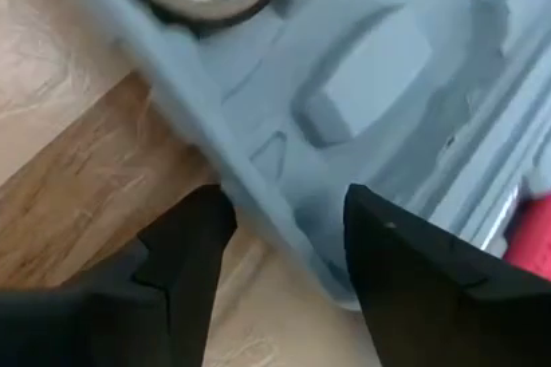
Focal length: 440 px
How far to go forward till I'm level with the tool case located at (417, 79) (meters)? 0.024m
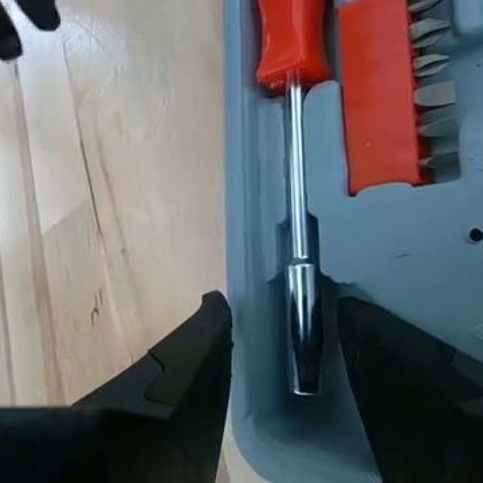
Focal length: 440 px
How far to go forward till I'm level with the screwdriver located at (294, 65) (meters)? 0.025m
